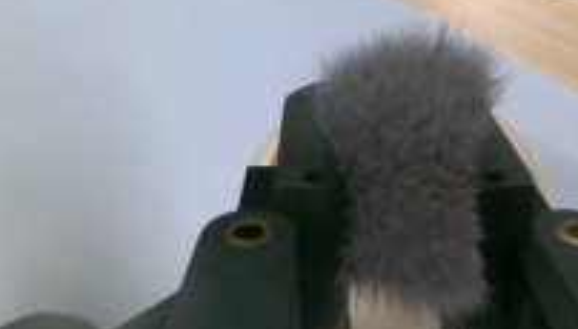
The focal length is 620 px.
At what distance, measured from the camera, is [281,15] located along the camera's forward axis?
42.1 centimetres

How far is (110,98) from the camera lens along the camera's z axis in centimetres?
40.2

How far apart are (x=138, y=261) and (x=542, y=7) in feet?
0.998

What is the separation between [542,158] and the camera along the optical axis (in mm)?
307

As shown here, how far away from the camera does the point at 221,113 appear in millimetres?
373

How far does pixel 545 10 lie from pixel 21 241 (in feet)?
1.157

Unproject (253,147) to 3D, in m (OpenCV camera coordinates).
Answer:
(-0.020, -0.010, 0.352)

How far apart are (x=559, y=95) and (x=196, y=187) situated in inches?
8.03

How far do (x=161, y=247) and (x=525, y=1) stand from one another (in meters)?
0.290

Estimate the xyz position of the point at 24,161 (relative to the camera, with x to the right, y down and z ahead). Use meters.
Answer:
(-0.157, -0.003, 0.381)

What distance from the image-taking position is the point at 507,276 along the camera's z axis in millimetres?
80

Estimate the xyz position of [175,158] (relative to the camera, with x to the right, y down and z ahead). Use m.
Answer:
(-0.063, -0.004, 0.358)

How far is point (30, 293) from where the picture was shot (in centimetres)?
32.1

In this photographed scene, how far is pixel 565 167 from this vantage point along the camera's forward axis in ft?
0.989

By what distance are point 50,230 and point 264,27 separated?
18.5cm

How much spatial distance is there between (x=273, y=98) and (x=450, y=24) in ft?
0.436

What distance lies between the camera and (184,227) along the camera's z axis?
12.87 inches

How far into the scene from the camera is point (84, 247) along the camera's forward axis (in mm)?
331
